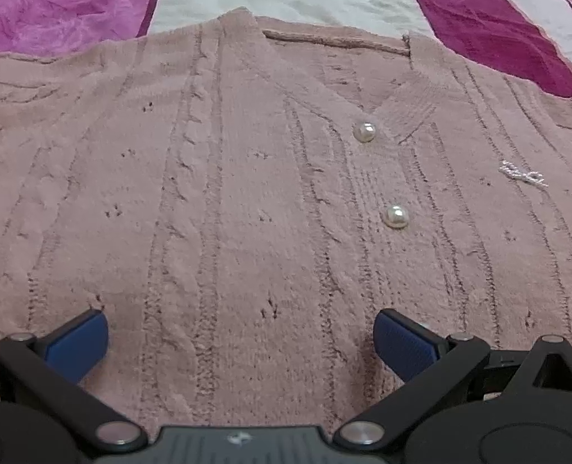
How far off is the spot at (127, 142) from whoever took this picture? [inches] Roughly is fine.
8

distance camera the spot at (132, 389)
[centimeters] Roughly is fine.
13

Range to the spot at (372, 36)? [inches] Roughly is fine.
13

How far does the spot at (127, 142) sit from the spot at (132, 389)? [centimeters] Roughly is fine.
14

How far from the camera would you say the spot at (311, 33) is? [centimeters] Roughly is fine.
32

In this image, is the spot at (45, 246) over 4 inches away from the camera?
Yes.

